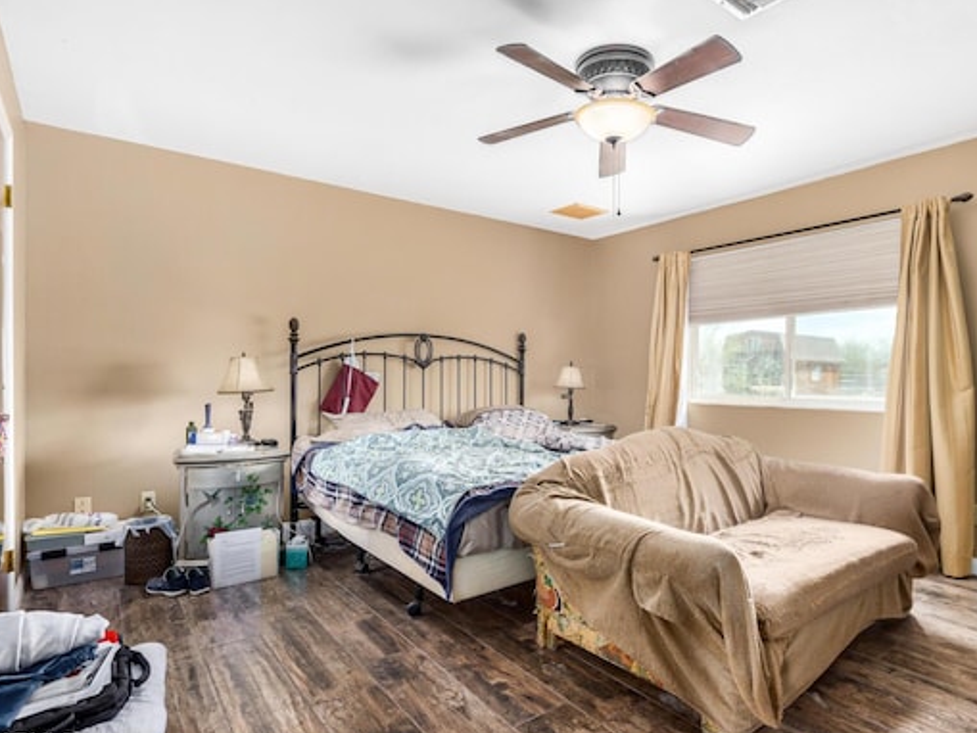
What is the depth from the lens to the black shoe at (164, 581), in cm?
316.0
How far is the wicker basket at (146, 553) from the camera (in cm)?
326.8
